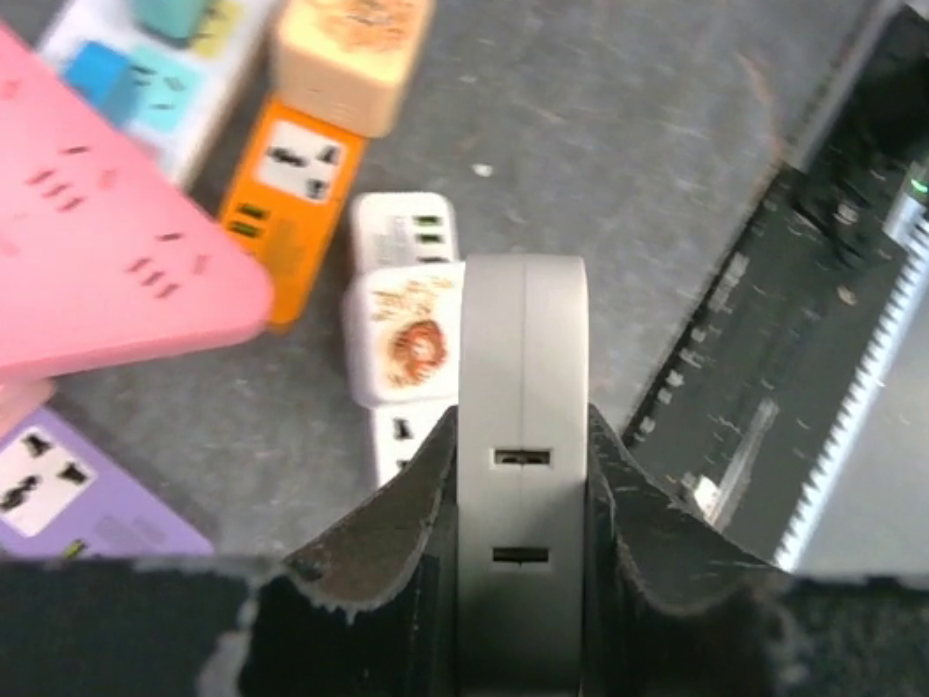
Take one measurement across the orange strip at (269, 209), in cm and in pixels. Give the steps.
Actual size: about 5.2 cm
Edge pixels: (226, 192), (333, 234)
Size in the image = sqrt((333 - 226)^2 + (234 - 192)^2) = 115 px
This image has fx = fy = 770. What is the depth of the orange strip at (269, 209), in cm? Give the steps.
Depth = focal length * actual size / size in the image = 770 * 5.2 / 115 = 34.8 cm
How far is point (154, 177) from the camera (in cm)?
26.6
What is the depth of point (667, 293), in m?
0.462
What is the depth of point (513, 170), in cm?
44.1
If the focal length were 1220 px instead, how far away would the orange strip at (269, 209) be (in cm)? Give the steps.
Depth = focal length * actual size / size in the image = 1220 * 5.2 / 115 = 55.2 cm
